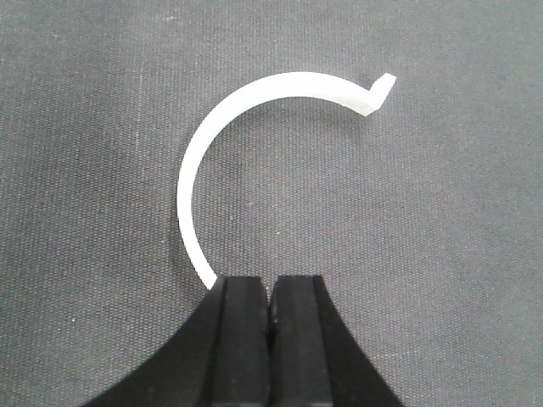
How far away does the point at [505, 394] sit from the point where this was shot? 0.253m
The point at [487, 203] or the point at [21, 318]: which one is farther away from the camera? the point at [487, 203]
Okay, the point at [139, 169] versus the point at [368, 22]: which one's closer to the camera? the point at [139, 169]
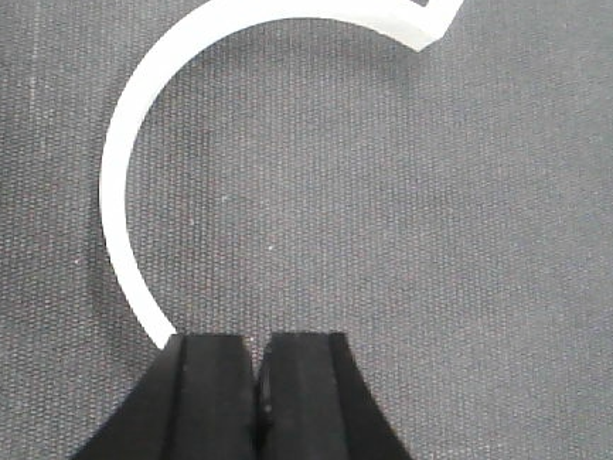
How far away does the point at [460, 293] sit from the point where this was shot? 0.266m
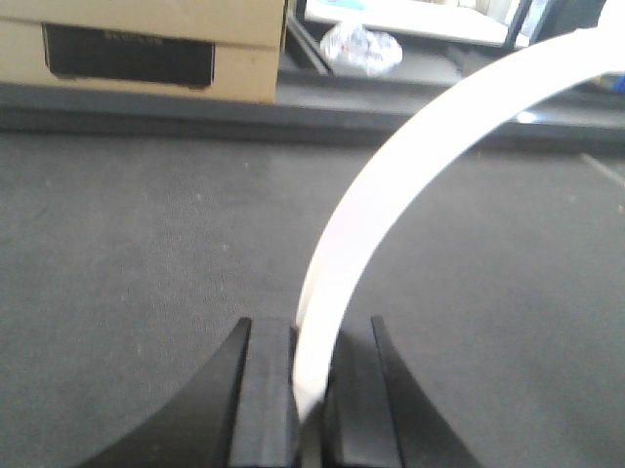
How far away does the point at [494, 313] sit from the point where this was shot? 0.611m
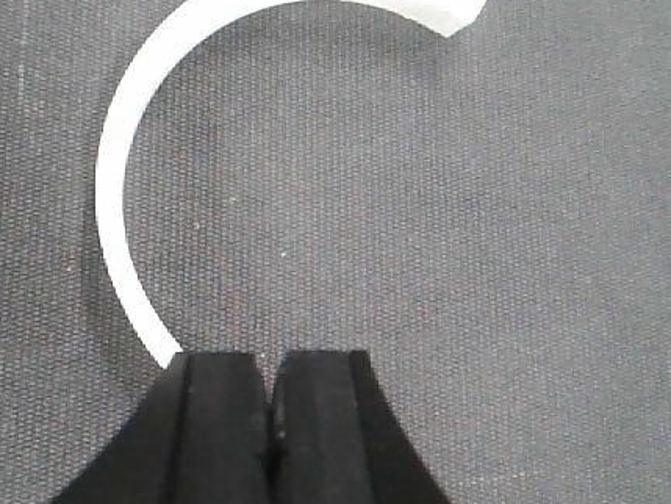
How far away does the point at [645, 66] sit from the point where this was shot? 0.291m
